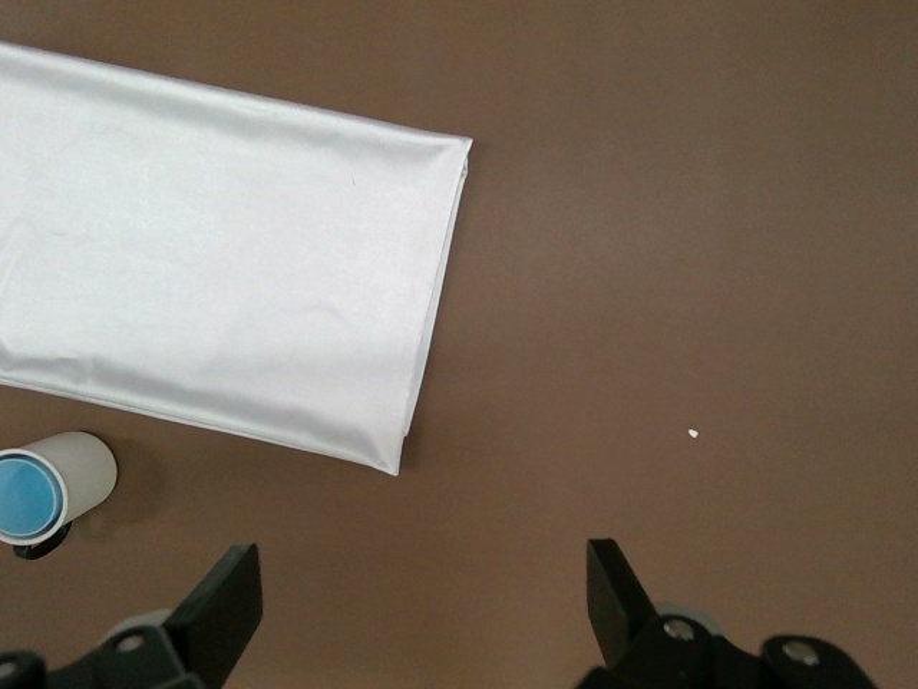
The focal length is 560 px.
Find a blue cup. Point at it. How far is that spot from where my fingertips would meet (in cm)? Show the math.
Where the fingertips would meet: at (425, 549), depth ≈ 16.4 cm
Blue cup: at (30, 488), depth ≈ 51.4 cm
Forward = object depth - fingertip depth = 51.4 - 16.4 = 35.0 cm
Right of the fingertips ≈ -39.3 cm
Down from the fingertips ≈ 7.3 cm
Total distance = √(forward² + right² + down²) = √(35.0² + (-39.3)² + 7.3²) = 53.1 cm
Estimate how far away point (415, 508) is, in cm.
59.8
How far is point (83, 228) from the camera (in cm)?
57.5
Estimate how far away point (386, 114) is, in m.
0.56
